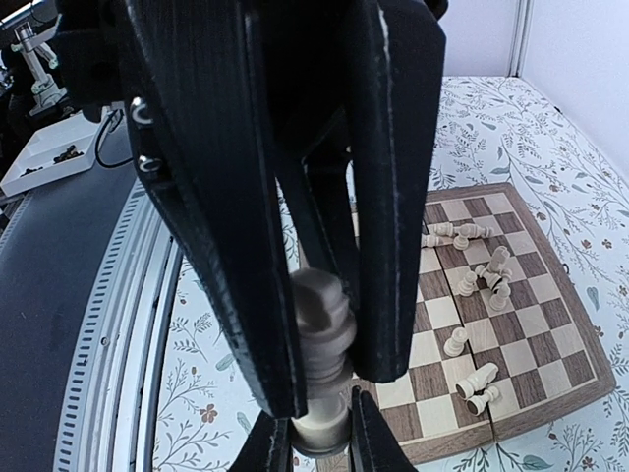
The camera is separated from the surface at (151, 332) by 338 millimeters.
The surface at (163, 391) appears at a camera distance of 292 millimeters.
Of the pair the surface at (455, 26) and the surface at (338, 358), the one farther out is the surface at (455, 26).
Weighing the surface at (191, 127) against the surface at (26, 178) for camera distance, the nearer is the surface at (191, 127).
